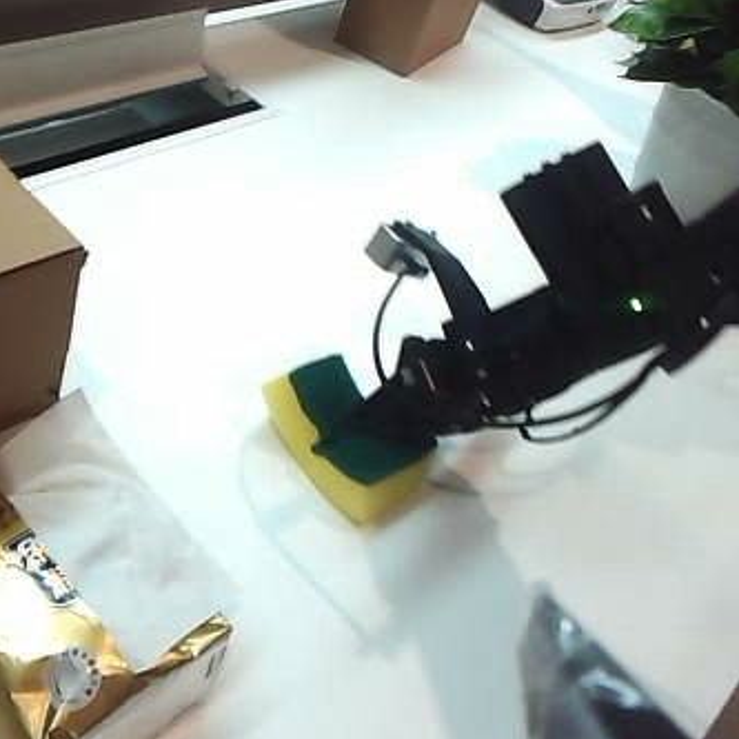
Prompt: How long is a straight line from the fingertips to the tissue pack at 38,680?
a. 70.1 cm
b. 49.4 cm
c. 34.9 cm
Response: c. 34.9 cm

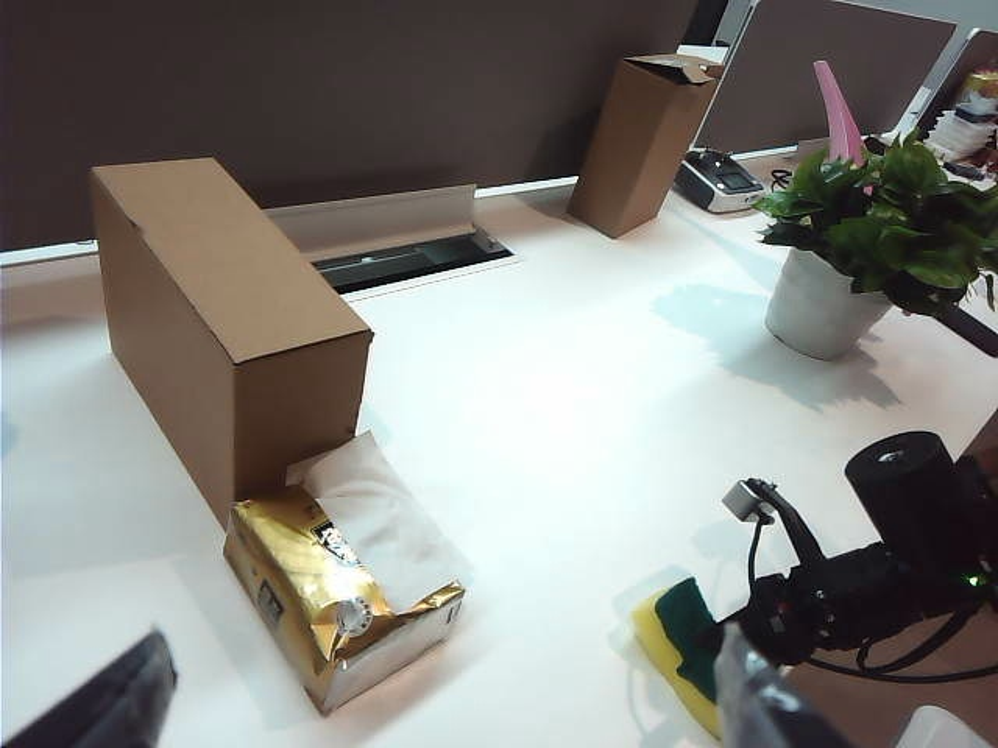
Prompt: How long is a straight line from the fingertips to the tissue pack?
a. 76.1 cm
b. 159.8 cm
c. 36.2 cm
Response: c. 36.2 cm

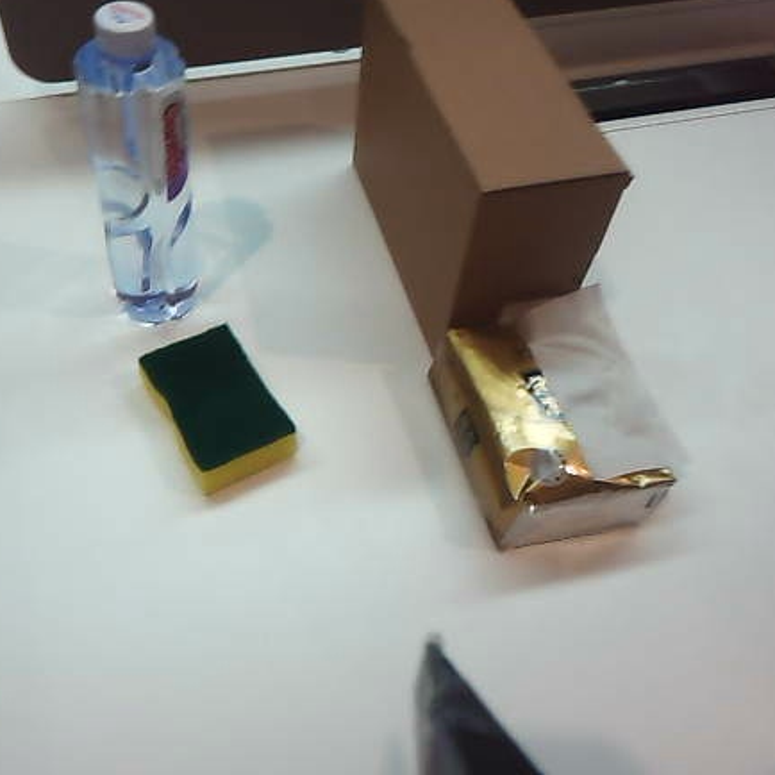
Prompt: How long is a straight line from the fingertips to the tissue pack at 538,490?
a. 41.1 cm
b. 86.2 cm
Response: a. 41.1 cm

